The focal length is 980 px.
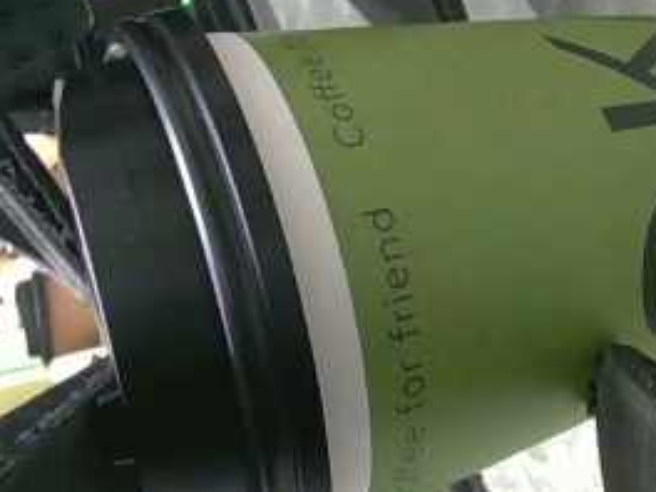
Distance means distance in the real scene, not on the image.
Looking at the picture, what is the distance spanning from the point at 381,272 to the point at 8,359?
9.156 ft

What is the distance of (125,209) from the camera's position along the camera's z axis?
0.387 ft

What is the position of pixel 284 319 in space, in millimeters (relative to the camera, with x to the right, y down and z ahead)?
(-5, 9, 117)

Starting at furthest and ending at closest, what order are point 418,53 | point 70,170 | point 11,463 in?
point 418,53, point 70,170, point 11,463

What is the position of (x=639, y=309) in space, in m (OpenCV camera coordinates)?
(0.046, 0.009, 0.141)

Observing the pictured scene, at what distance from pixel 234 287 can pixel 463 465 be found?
0.046 m

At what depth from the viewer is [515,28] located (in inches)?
6.04

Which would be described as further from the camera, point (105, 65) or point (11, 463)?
point (105, 65)

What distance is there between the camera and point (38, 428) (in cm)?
10.9

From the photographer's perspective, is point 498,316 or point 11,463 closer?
point 11,463

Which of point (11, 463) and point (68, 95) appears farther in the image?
point (68, 95)

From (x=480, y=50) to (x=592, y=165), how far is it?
24mm

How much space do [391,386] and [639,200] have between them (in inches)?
1.87

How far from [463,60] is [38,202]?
8.8cm

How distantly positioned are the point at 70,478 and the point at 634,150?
8.9 centimetres

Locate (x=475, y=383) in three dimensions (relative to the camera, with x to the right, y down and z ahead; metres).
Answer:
(0.020, 0.018, 0.129)

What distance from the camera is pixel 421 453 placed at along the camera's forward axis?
0.427 ft

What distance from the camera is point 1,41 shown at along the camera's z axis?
0.741ft

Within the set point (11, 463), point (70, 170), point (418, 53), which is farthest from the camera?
point (418, 53)

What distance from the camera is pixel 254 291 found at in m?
0.117

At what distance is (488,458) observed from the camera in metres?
0.141

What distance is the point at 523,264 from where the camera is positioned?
13.0 centimetres

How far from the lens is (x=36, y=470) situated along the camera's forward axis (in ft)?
0.336
